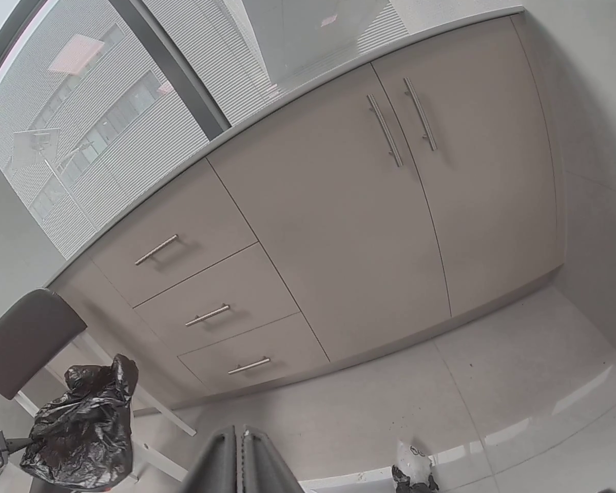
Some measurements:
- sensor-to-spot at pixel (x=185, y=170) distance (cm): 52.6
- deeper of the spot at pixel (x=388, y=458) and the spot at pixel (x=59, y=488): spot at pixel (x=388, y=458)
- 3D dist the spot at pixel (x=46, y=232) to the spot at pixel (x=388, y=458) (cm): 183.4
